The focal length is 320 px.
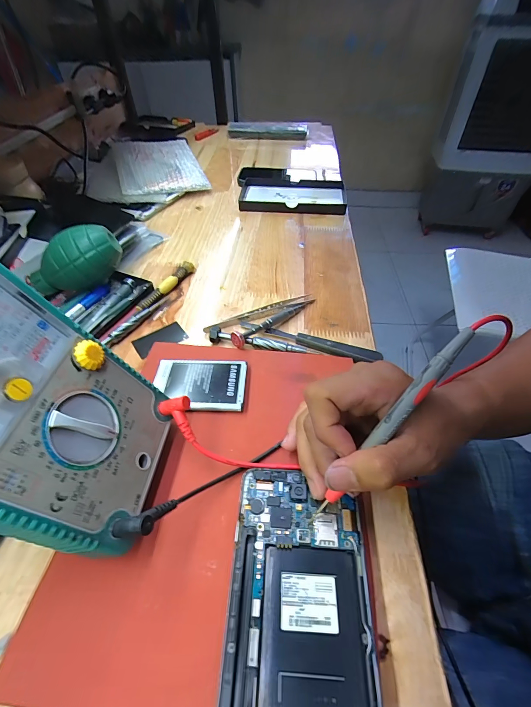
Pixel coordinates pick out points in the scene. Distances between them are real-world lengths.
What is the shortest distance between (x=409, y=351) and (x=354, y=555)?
1.279m

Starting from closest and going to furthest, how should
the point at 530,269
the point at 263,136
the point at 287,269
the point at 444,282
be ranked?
1. the point at 287,269
2. the point at 263,136
3. the point at 530,269
4. the point at 444,282

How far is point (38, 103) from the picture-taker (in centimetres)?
64.4

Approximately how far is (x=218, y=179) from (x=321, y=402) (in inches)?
23.10

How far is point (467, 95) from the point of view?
1.901m

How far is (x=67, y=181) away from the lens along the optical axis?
0.634m

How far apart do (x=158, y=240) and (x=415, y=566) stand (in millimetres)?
467

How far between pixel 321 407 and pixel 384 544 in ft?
0.347

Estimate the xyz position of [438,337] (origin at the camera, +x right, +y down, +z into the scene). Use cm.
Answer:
(73.4, -6.6, 136.6)

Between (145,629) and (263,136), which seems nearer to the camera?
(145,629)

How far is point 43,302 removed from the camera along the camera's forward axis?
0.591 feet

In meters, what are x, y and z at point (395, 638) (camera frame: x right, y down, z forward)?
(0.072, 0.158, 0.179)

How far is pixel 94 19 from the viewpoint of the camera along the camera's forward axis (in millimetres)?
861

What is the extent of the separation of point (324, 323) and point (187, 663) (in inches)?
11.34

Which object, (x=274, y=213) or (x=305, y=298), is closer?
(x=305, y=298)

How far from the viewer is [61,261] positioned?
1.076 feet

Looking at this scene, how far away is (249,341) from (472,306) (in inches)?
43.49

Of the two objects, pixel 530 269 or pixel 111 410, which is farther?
pixel 530 269

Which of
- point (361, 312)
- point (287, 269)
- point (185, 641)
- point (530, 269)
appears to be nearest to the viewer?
point (185, 641)

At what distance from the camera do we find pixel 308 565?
0.193m

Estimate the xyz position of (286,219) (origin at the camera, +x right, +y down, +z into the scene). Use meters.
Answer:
(0.034, -0.216, 0.520)

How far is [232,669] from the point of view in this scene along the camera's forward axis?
0.161 meters

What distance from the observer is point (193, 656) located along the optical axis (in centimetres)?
16.6
